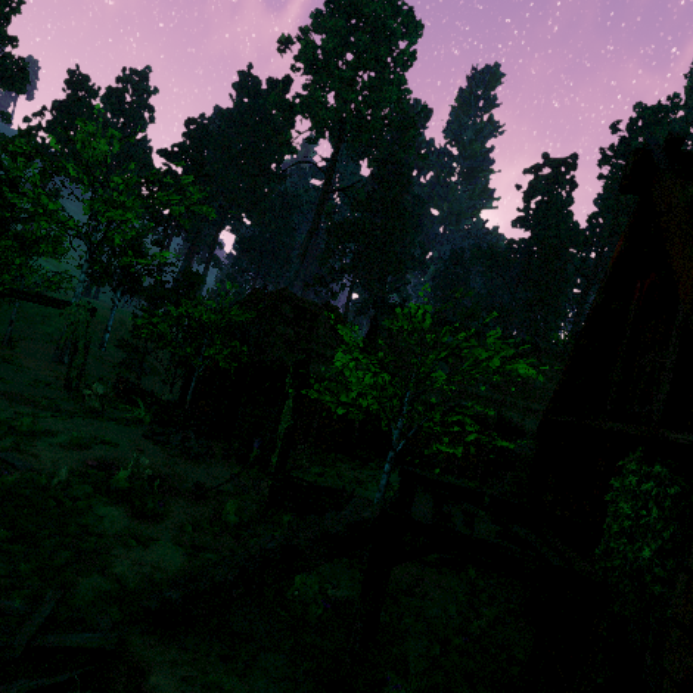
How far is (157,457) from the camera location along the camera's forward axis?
12676 mm

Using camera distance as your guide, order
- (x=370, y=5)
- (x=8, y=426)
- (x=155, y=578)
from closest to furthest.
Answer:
(x=155, y=578)
(x=8, y=426)
(x=370, y=5)

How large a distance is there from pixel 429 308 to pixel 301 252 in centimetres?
5069

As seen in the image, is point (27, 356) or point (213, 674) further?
point (27, 356)

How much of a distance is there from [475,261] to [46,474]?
205ft

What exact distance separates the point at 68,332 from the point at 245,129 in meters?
51.3

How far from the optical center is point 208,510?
10.0m

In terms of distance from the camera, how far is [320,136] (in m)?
53.6

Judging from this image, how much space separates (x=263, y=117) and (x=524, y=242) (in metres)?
39.6

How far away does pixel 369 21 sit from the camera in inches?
2203

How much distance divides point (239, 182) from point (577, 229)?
45260 millimetres

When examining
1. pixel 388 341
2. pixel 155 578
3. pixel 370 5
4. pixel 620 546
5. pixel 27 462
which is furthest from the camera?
pixel 370 5

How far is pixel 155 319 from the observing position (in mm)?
16852

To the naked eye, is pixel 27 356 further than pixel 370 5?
No

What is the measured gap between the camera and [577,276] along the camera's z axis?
67.3m

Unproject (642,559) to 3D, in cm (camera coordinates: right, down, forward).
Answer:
(279, 202, 466)

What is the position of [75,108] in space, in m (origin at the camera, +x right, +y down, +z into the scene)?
(-29.79, -26.17, 50.14)

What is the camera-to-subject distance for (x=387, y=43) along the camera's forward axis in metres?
57.4

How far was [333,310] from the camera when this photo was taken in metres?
21.7

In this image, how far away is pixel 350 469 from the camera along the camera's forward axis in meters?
17.8

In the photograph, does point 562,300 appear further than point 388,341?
Yes

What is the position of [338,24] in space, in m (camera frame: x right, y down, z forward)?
(-1.06, -36.63, 53.77)

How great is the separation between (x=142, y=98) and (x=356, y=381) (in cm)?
6904
